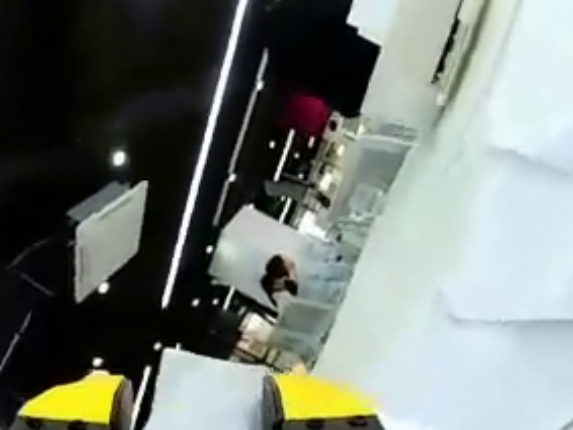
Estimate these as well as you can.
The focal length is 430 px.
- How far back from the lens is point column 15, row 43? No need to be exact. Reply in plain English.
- Somewhere near 2.0 m.
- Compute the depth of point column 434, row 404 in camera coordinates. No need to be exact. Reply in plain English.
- I'd say 0.2 m.
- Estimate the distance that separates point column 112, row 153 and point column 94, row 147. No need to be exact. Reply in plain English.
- Roughly 0.3 m in a straight line.
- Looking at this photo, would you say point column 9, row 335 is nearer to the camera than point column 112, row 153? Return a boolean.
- True
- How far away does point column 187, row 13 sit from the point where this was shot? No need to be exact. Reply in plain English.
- Looks like 3.5 m.
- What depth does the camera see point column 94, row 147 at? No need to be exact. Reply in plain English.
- Maybe 3.2 m.
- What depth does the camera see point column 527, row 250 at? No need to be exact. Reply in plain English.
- Maybe 0.2 m.
